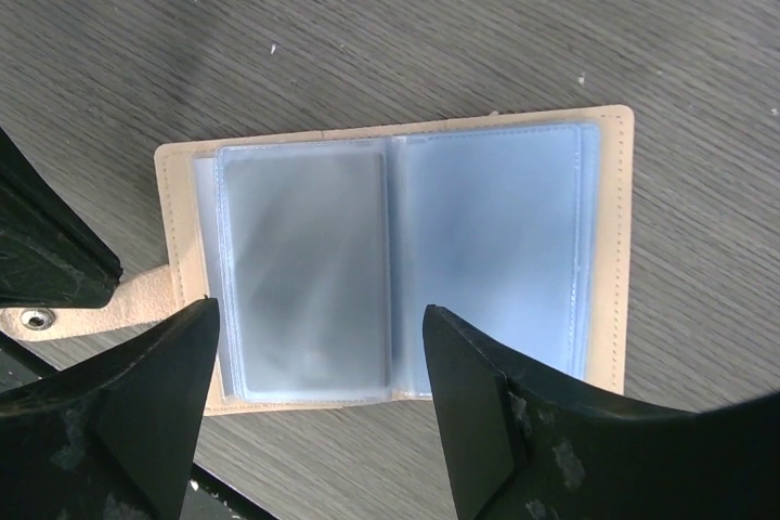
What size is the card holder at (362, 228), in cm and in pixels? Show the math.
Actual size ≈ 13.5 cm
Opposite edges: (208, 281), (592, 253)
Apparent size = √((592 - 208)² + (281 - 253)²) = 385 px
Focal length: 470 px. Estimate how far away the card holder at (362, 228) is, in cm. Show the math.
Distance = focal length · actual size / apparent size = 470 · 13.5 / 385 = 16.5 cm
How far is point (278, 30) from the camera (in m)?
0.165
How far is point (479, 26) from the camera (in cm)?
15.3
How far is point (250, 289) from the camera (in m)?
0.169
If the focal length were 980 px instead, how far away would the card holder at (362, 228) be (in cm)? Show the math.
Distance = focal length · actual size / apparent size = 980 · 13.5 / 385 = 34.4 cm
